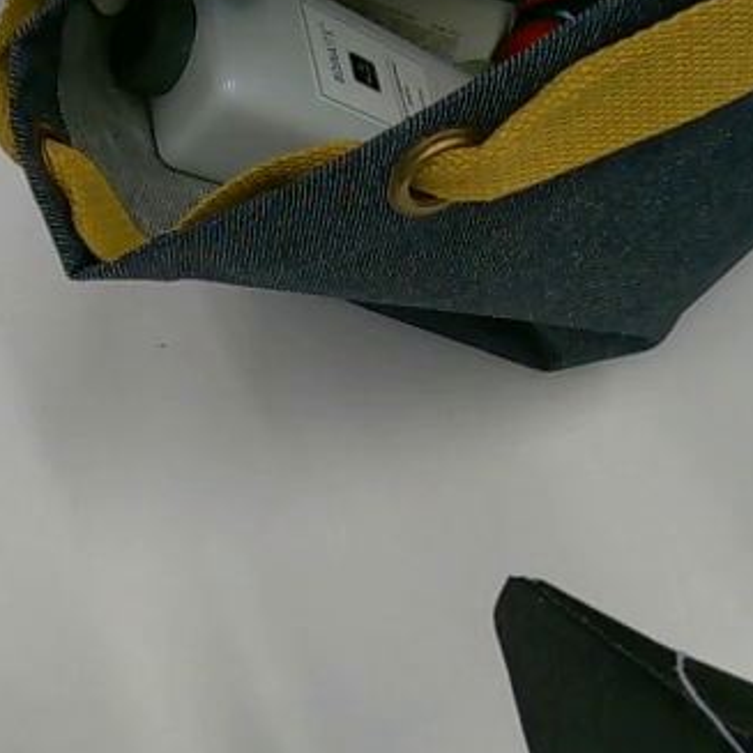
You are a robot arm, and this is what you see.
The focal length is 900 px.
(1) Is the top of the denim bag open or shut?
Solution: The top of the denim bag is open.
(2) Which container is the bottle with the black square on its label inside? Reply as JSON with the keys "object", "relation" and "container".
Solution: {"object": "bottle", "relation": "in", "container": "dark blue denim bag"}
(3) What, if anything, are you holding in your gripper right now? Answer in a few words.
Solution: Nothing that can be seen
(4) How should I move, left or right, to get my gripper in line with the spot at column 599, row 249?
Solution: Right!
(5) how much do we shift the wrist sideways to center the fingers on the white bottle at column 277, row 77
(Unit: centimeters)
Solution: About 0.7 cm to the right.
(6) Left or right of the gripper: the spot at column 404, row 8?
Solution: Pretty sure it's right.
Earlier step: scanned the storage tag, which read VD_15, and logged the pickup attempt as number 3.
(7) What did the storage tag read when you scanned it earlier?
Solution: The storage tag read VD_15.
